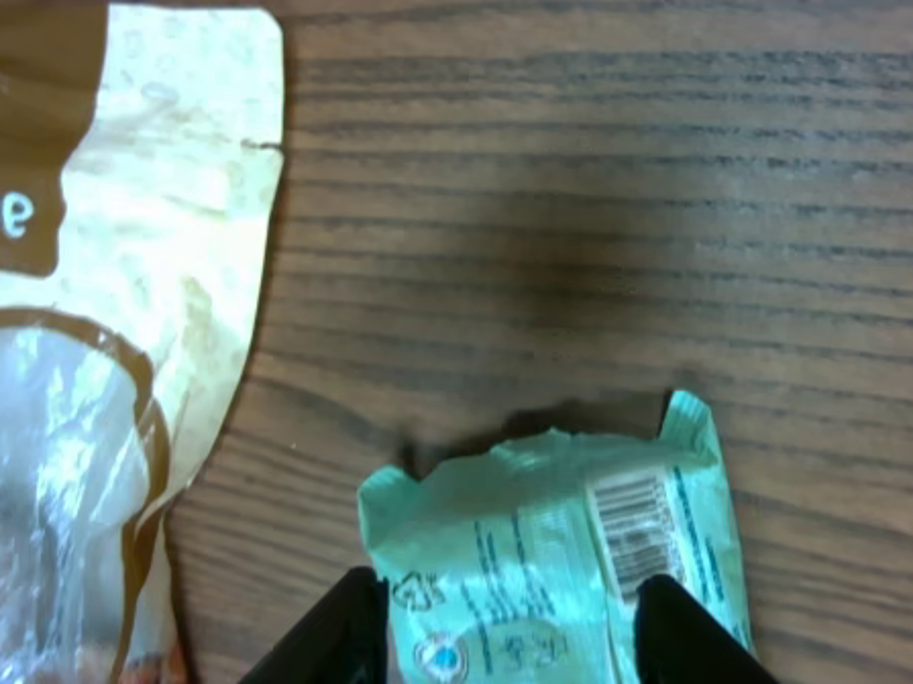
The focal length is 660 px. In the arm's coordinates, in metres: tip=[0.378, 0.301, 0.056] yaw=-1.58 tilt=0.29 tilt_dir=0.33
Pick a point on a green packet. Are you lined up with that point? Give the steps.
Green packet: pixel (518, 542)
Where the gripper would land: (542, 535)
Error right in the image ≈ -0.004 m
Error up in the image ≈ -0.001 m
Image right, in the arm's axes = (cos(yaw), sin(yaw)) = (cos(-1.58), sin(-1.58)) = (-0.009, -1.000)
Image up, in the arm's axes = (-sin(yaw), cos(yaw)) = (1.000, -0.009)
Move = error right × image right + error up × image up = -0.004 × (-0.009, -1.000) + (-0.001) × (1.000, -0.009) = (-0.001, 0.004) m
New position = tip + move = (0.378, 0.301) + (-0.001, 0.004) = (0.377, 0.305) m
Distance to move = √((-0.001)² + 0.004²) = 0.004 m
Lined up (within 0.02 m)? 0.004 < 0.02, so yes
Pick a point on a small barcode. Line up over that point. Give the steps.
Small barcode: pixel (630, 505)
Where the gripper would land: (542, 535)
Error right in the image ≈ 0.016 m
Error up in the image ≈ 0.005 m
Image right, in the arm's axes = (cos(yaw), sin(yaw)) = (cos(-1.58), sin(-1.58)) = (-0.009, -1.000)
Image up, in the arm's axes = (-sin(yaw), cos(yaw)) = (1.000, -0.009)
Move = error right × image right + error up × image up = 0.016 × (-0.009, -1.000) + 0.005 × (1.000, -0.009) = (0.005, -0.016) m
New position = tip + move = (0.378, 0.301) + (0.005, -0.016) = (0.383, 0.285) m
Distance to move = √(0.005² + (-0.016)²) = 0.017 m
Already lined up (within 0.02 m)? 0.017 < 0.02, so yes
